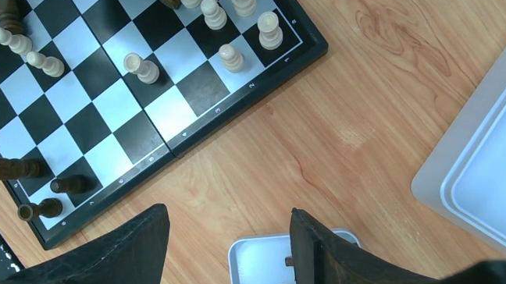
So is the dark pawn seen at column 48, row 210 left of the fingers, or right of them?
left

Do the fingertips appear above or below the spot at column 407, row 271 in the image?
above

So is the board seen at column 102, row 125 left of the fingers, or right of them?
left

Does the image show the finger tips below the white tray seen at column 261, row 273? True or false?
false

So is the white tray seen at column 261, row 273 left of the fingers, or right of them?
right

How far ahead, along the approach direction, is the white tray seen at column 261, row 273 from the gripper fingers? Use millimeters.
29mm

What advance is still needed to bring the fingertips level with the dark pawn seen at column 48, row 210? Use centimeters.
6.6cm

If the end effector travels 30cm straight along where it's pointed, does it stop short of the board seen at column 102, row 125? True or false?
false

